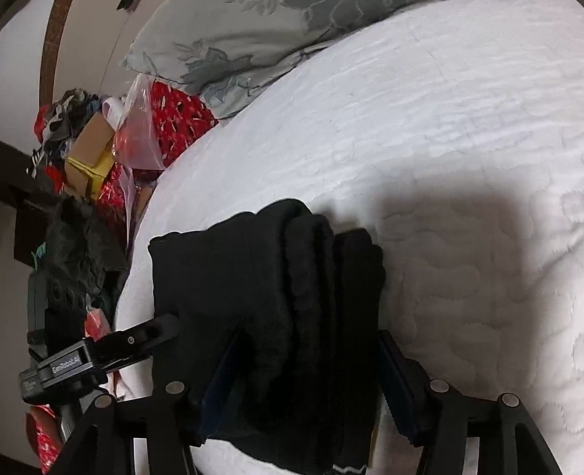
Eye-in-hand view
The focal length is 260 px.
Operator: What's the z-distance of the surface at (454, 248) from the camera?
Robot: 9.7 cm
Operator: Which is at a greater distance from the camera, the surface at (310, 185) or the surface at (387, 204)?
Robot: the surface at (310, 185)
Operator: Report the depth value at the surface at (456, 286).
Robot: 9.0 cm
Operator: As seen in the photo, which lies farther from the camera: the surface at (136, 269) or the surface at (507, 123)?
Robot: the surface at (136, 269)
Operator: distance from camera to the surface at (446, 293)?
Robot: 9.2 cm
